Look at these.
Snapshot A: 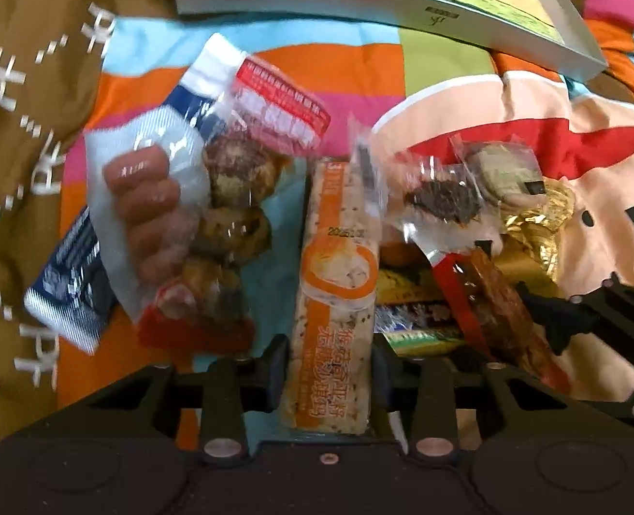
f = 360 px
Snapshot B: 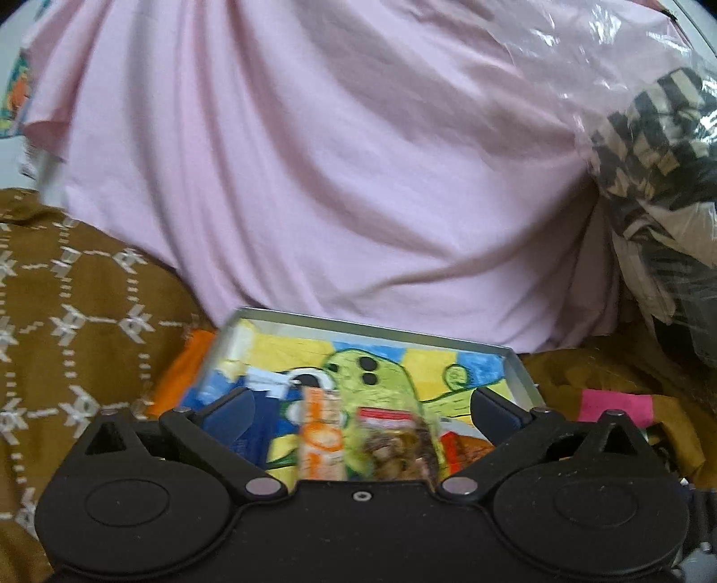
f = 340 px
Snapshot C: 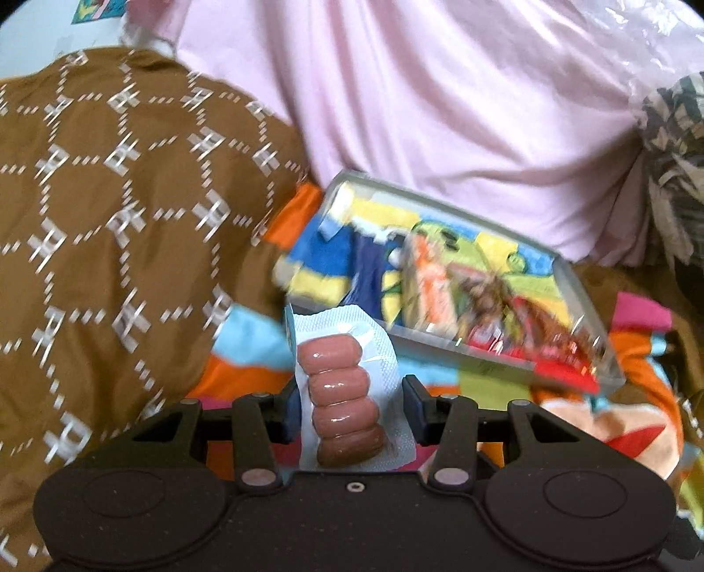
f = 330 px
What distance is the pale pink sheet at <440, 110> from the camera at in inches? Approx. 15.0 inches
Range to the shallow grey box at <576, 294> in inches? Approx. 15.1 inches
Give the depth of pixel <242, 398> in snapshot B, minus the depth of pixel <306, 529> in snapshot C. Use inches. 3.0 inches
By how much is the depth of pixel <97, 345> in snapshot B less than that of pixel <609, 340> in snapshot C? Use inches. 3.7 inches
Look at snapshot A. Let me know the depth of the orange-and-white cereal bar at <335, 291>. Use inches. Approx. 5.7 inches
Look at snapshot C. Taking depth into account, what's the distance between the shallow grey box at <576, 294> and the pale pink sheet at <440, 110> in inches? Approx. 12.4 inches
